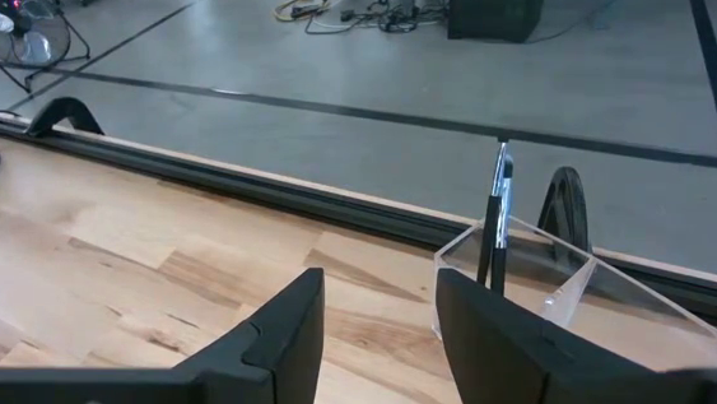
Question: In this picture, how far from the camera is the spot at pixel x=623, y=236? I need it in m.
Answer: Close to 1.362 metres.

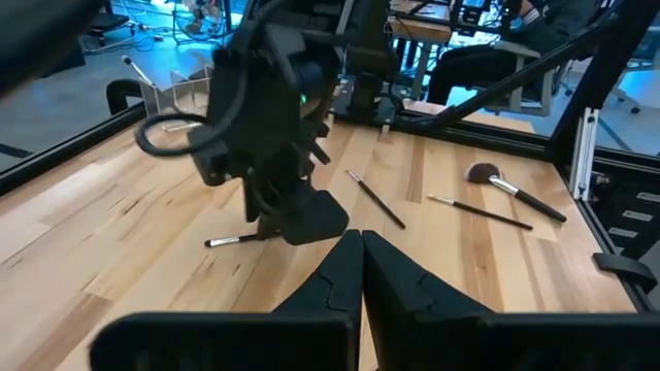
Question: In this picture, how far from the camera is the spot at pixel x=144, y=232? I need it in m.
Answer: Close to 0.371 metres.

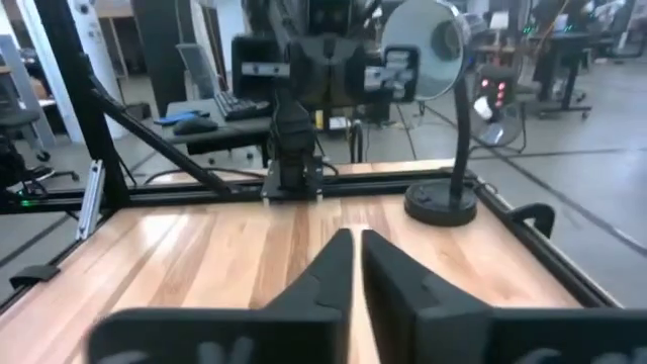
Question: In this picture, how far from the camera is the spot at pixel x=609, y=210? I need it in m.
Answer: Close to 2.096 metres.

